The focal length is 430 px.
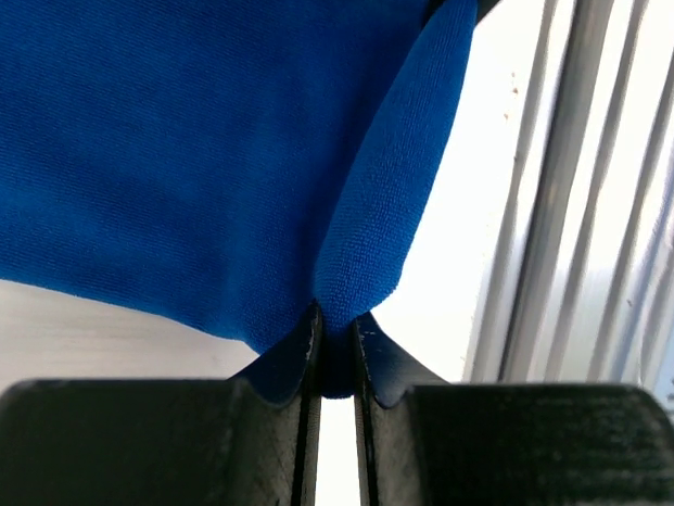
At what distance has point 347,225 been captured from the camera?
132mm

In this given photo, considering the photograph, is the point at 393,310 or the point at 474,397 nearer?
the point at 474,397

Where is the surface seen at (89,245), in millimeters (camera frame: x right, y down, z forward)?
(-91, -3, 155)

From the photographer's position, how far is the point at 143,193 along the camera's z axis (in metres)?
0.157

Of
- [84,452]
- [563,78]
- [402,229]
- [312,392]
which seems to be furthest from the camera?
[563,78]

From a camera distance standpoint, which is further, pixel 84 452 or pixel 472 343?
pixel 472 343

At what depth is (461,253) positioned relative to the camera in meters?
0.205

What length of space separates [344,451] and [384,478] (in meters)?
0.175

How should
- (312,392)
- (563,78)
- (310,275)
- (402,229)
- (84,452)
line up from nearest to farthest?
(84,452) → (312,392) → (402,229) → (310,275) → (563,78)

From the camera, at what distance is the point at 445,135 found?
0.135 m

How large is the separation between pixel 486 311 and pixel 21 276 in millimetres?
207

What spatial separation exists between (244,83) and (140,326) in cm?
10.9

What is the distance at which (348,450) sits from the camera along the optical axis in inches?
8.51

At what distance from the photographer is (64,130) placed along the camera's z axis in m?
0.147

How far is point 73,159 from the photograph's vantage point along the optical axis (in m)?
0.149

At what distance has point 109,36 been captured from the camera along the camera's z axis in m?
0.144

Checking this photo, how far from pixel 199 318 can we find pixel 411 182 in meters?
0.098

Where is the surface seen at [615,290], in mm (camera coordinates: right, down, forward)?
(155, 21, 231)

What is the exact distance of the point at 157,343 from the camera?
18.3cm

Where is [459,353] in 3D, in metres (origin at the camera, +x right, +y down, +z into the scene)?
(0.064, 0.052, 0.218)

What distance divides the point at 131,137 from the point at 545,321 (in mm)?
216

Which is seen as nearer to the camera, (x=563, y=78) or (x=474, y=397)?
(x=474, y=397)

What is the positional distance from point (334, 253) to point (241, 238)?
1.90 inches
